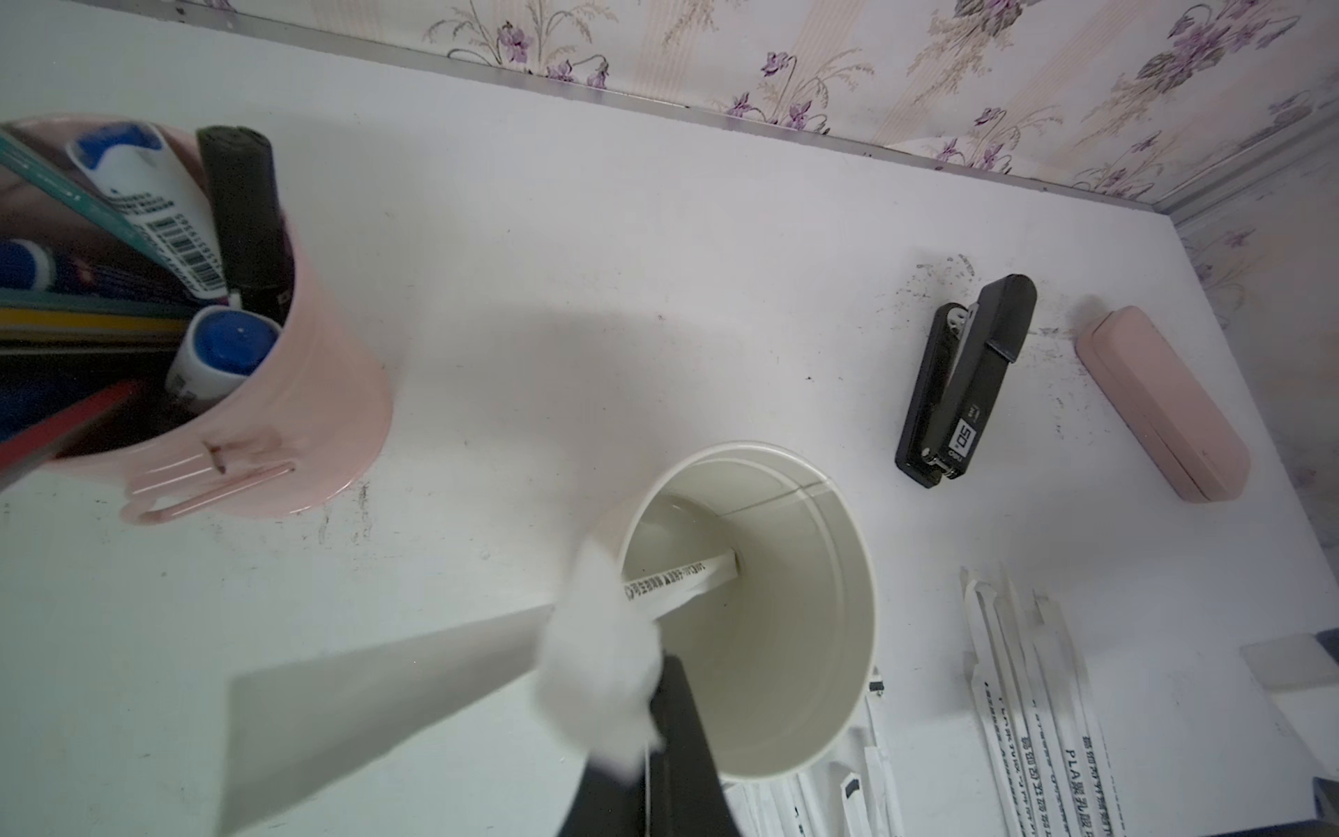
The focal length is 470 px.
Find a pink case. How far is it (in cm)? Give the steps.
Location: (1160, 413)
Edges: (1132, 433), (1200, 384)
Size in the image = √((1200 − 1132)² + (433 − 384)²) = 84 px
Physical size ≈ 6.9 cm
Distance = focal length × physical size ÷ size in the image = 470 × 6.9 ÷ 84 = 38.6 cm
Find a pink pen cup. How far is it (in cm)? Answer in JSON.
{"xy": [319, 398], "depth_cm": 15.9}
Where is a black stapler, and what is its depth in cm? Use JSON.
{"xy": [963, 378], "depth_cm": 31.2}
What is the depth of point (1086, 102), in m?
0.442
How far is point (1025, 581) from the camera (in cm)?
32.8
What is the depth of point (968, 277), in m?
0.405
